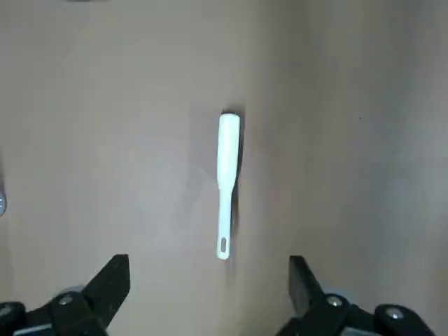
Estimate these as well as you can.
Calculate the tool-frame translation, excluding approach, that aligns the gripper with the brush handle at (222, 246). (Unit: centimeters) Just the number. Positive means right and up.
-0.2, -13.9

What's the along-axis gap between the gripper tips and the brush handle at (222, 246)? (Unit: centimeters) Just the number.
35.3

